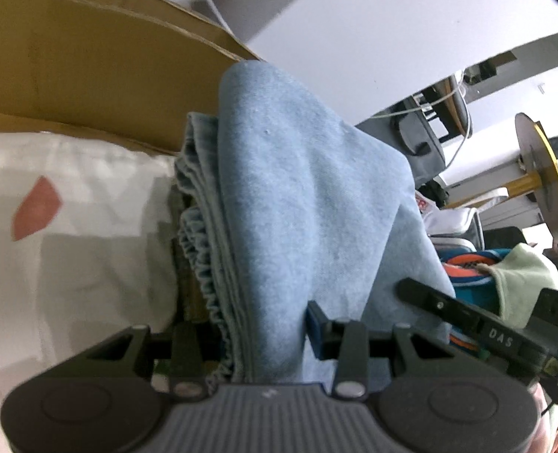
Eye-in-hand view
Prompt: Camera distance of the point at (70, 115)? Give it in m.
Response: Depth: 0.240 m.

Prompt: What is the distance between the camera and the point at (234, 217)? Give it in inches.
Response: About 4.2 in from the camera.

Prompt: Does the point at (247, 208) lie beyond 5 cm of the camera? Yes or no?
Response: yes

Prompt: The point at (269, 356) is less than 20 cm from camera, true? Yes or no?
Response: yes

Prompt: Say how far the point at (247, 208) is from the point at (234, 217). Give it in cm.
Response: Close to 0.6 cm.

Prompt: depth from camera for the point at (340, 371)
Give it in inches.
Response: About 2.5 in.

